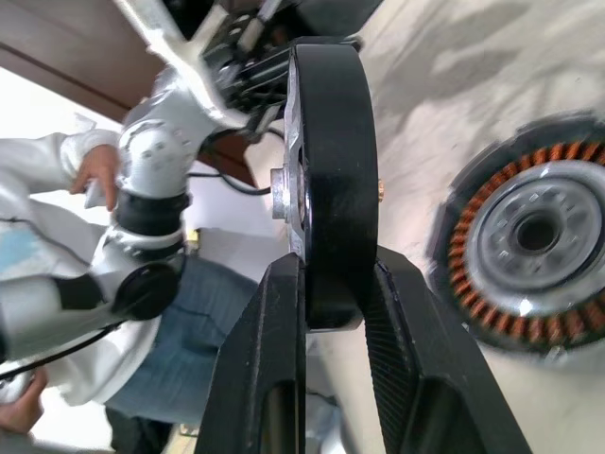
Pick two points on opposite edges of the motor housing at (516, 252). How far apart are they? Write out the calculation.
True size ≈ 9.1 cm
Edges: (516, 134), (516, 351)
Size in pixels = 351 − 134 = 217 px
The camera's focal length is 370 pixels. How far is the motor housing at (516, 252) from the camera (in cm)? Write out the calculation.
Depth = focal length × true size / size in pixels = 370 × 9.1 / 217 = 15.5 cm
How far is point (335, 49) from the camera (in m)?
0.094
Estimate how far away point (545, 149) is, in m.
0.152
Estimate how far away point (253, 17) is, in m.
0.205
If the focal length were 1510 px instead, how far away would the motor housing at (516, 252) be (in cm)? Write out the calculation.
Depth = focal length × true size / size in pixels = 1510 × 9.1 / 217 = 63.3 cm
